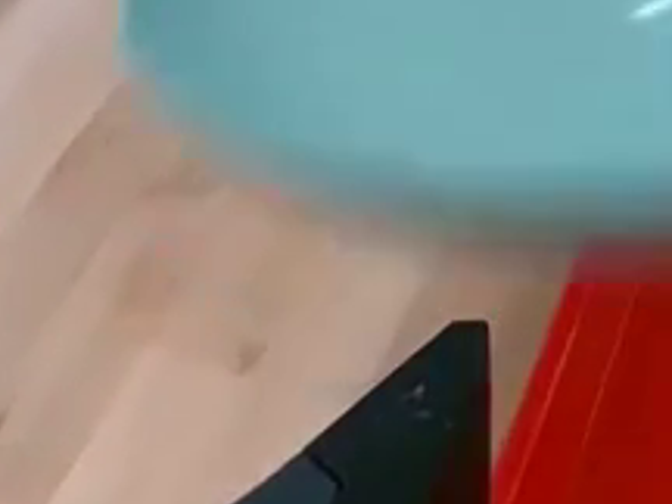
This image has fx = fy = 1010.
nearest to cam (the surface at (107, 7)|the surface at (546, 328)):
the surface at (546, 328)
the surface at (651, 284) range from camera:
37.2 centimeters
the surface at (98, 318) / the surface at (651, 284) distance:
22.3 centimeters
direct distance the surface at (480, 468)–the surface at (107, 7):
48.5 centimeters
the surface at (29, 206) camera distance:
47.4 centimeters
